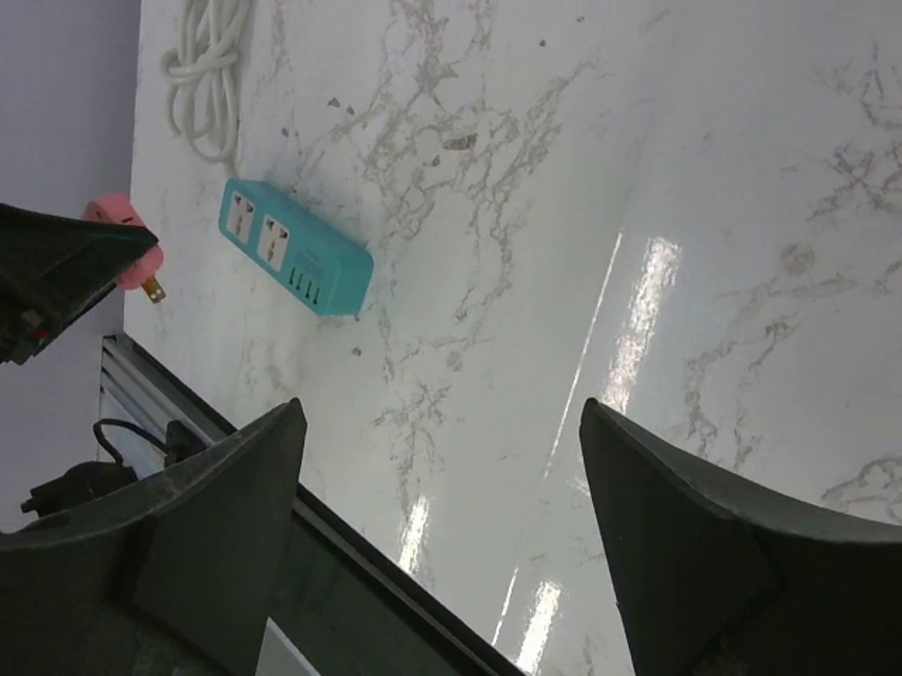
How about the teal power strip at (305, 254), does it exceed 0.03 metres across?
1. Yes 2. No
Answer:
1. Yes
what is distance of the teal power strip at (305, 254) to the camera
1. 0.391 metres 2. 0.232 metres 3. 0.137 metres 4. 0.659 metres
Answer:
1. 0.391 metres
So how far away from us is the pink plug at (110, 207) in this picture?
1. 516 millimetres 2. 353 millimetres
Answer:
2. 353 millimetres
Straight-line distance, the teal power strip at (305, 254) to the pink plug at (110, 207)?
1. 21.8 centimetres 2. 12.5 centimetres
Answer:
2. 12.5 centimetres
